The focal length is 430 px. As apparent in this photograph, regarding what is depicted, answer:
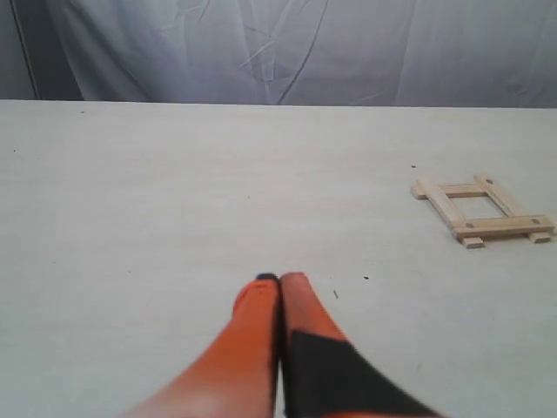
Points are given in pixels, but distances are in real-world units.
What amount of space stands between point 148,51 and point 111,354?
654 millimetres

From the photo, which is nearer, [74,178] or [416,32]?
[74,178]

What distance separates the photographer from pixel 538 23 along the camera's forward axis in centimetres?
79.7

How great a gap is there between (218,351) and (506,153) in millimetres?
629

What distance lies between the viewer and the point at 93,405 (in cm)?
27.5

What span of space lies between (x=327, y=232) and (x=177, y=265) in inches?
5.93

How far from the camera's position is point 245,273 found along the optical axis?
0.377 m

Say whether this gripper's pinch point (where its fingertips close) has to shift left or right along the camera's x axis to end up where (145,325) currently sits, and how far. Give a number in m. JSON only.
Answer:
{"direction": "left", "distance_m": 0.101}

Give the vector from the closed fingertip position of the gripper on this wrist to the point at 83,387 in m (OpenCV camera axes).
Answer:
(-0.129, 0.098, 0.164)

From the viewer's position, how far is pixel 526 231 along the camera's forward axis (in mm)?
442

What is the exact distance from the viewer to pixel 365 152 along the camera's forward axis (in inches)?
22.96

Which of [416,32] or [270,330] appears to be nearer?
[270,330]

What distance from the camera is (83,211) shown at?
437 mm

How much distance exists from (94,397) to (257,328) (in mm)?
247

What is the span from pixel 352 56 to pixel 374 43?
4.6cm

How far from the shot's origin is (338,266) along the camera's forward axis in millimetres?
393

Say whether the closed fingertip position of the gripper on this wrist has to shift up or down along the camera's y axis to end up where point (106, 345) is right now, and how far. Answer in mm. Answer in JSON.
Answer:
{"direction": "down", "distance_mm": 80}

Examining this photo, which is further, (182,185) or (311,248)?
(182,185)

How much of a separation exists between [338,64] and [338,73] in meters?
0.017

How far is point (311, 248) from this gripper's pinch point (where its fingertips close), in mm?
293

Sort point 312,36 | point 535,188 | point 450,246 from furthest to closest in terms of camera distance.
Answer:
point 312,36, point 535,188, point 450,246

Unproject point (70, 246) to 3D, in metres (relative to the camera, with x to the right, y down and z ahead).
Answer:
(-0.188, 0.051, 0.393)

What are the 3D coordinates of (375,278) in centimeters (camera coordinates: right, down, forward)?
(8.8, 7.9, 38.3)

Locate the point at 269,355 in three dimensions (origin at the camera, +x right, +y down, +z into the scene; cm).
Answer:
(-0.1, 3.0, 7.8)

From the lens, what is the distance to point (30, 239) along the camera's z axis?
396 millimetres

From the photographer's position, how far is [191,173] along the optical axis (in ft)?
1.672

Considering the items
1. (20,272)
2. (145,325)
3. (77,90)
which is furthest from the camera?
(77,90)
